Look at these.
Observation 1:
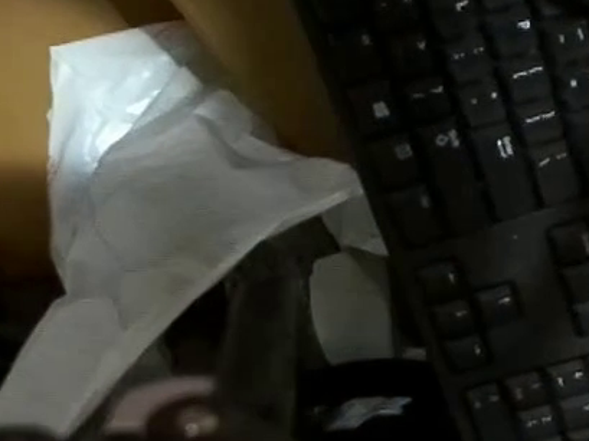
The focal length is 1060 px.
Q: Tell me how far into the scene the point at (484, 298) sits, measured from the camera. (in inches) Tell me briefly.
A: Depth: 17.6 inches.
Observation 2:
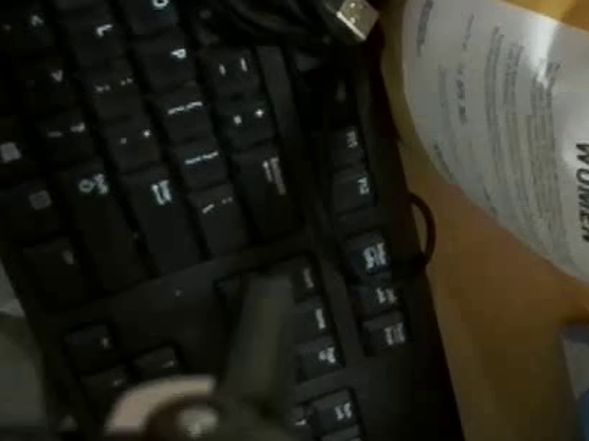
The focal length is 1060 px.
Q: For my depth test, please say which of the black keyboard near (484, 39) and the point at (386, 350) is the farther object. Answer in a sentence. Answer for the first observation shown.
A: It's the point at (386, 350).
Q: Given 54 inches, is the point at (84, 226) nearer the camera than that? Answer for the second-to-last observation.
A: yes
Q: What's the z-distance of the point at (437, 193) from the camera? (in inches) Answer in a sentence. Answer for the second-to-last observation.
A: The depth is 16.5 inches.
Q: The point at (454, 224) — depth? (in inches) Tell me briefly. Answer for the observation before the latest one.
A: 16.8 inches.
